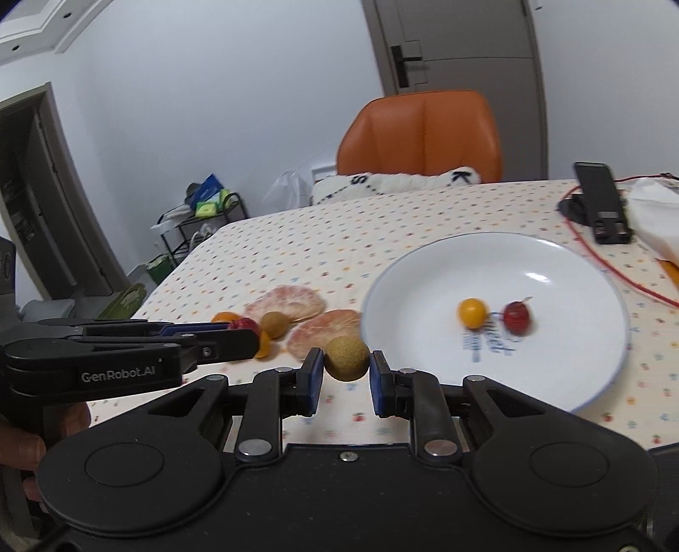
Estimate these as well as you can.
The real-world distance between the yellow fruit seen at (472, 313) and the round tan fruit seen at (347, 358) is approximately 5.3 inches.
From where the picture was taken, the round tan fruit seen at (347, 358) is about 5.3 inches away.
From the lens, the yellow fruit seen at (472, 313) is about 9.0 inches away.
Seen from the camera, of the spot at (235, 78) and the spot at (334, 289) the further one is the spot at (235, 78).
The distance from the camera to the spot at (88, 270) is 87.1 inches.
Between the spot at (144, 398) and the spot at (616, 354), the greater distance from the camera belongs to the spot at (144, 398).
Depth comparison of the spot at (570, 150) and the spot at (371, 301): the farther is the spot at (570, 150).
